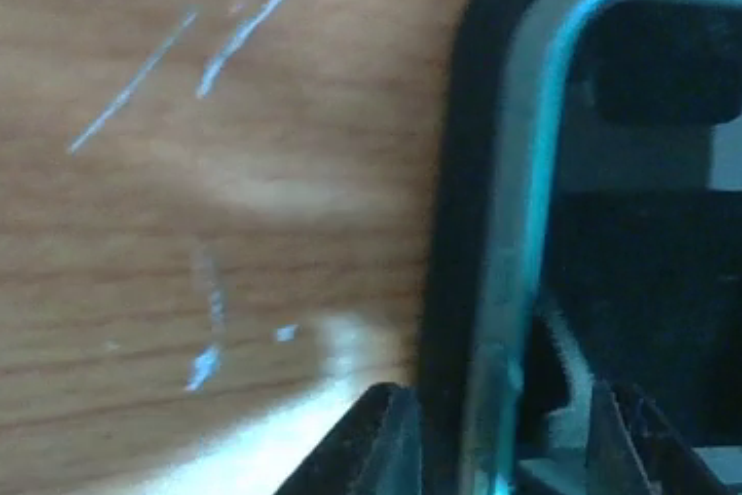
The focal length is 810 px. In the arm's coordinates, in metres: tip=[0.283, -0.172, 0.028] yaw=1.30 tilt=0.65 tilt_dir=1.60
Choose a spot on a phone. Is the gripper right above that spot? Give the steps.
Phone: at (652, 113)
Going straight down, the gripper lands at: (475, 408)
Error right in the image ≈ 0.027 m
Error up in the image ≈ 0.034 m
Image right, in the arm's axes = (cos(yaw), sin(yaw)) = (cos(1.30), sin(1.30)) = (0.267, 0.964)
Image up, in the arm's axes = (-sin(yaw), cos(yaw)) = (-0.964, 0.267)
Move = error right × image right + error up × image up = 0.027 × (0.267, 0.964) + 0.034 × (-0.964, 0.267) = (-0.026, 0.035) m
Target = tip + move = (0.283, -0.172) + (-0.026, 0.035) = (0.257, -0.137) m
Distance to move = √((-0.026)² + 0.035²) = 0.044 m
Lined up (within 0.02 m)? 0.044 ≥ 0.02, so no
